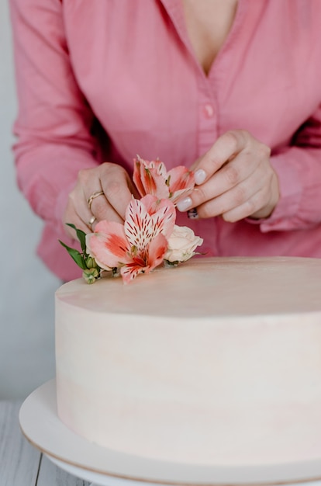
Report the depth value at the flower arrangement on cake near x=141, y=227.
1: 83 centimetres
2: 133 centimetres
1
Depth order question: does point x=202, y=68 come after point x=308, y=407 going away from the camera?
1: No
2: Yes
2
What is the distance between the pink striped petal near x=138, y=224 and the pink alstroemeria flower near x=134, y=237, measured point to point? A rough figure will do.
1 centimetre
